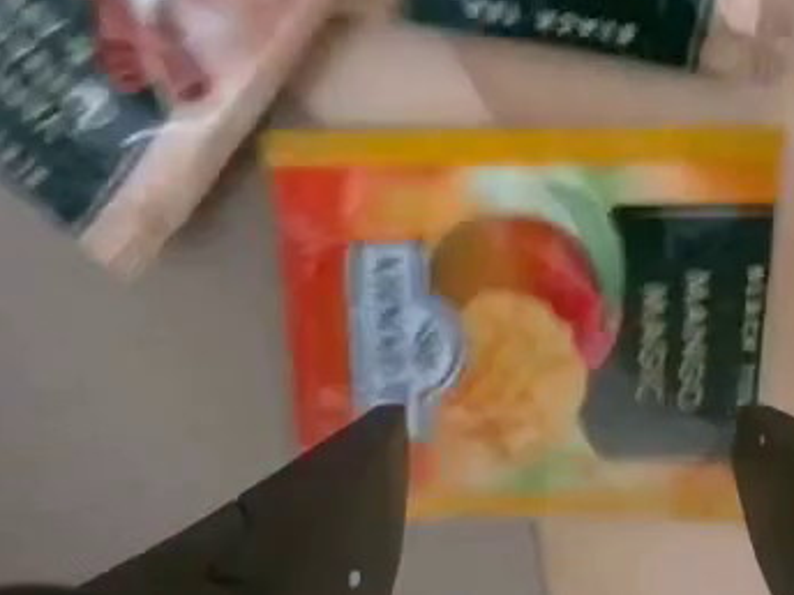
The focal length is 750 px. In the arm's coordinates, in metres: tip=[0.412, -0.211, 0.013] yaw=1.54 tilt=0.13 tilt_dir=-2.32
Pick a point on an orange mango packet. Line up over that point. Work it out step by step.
Orange mango packet: at (527, 324)
Where the gripper would land: (581, 405)
Error right in the image ≈ -0.008 m
Error up in the image ≈ 0.014 m
Image right, in the arm's axes = (cos(yaw), sin(yaw)) = (cos(1.54), sin(1.54)) = (0.031, 1.000)
Image up, in the arm's axes = (-sin(yaw), cos(yaw)) = (-1.000, 0.031)
Move = error right · image right + error up · image up = -0.008 · (0.031, 1.000) + 0.014 · (-1.000, 0.031) = (-0.014, -0.008) m
New position = tip + move = (0.412, -0.211) + (-0.014, -0.008) = (0.398, -0.219) m
Distance to move = √((-0.014)² + (-0.008)²) = 0.016 m
Lined up already (within 0.02 m)? 0.016 < 0.02, so yes
